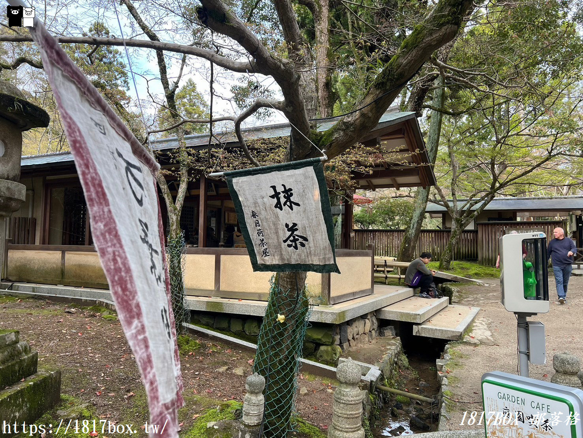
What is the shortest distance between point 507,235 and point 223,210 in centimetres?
1230

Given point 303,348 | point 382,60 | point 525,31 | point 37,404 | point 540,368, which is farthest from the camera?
point 382,60

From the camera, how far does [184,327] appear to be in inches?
283

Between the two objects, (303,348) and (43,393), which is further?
(303,348)

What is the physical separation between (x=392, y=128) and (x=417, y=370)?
613cm

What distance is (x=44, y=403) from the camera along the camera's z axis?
3.88 meters

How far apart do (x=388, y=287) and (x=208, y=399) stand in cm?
872

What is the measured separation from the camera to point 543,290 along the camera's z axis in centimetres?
407

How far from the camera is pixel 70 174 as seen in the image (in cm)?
1286

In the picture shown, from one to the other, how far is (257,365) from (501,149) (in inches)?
634

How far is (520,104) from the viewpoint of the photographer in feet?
44.9

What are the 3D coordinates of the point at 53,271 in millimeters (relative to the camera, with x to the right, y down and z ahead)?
(-6886, 1524, 10594)

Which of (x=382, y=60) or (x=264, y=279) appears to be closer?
(x=264, y=279)

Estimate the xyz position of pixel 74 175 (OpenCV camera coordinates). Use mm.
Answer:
(-7749, -1543, 13070)

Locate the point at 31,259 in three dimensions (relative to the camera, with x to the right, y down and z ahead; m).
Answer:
(-7.74, 1.20, 10.91)

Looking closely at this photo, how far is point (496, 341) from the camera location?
8.01 m

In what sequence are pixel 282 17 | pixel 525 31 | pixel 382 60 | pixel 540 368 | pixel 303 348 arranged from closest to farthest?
pixel 282 17, pixel 540 368, pixel 303 348, pixel 525 31, pixel 382 60

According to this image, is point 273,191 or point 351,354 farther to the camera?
point 351,354

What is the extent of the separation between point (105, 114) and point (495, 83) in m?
7.34

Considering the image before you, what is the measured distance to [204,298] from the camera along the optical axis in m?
8.78

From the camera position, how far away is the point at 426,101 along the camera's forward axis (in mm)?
19109

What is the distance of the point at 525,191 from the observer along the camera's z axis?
18.4m

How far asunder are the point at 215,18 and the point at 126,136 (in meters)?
2.36
